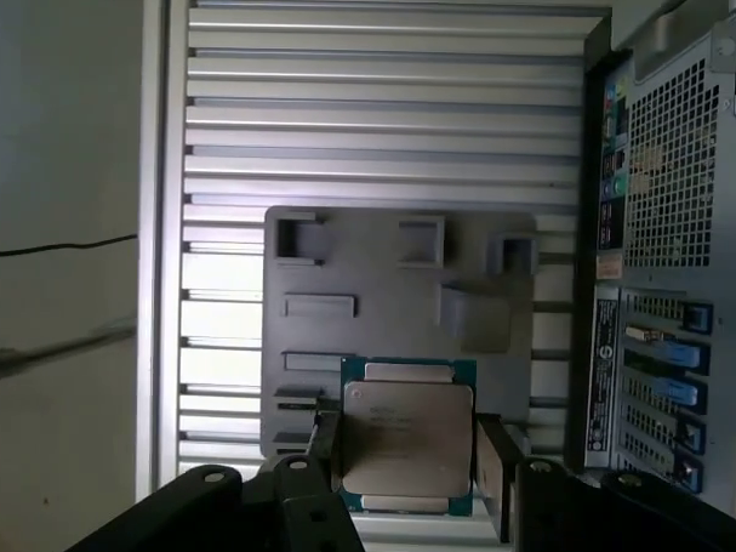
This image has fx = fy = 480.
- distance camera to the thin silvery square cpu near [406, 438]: 156 millimetres.
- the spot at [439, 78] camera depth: 390 millimetres.
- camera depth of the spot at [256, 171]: 396 millimetres.
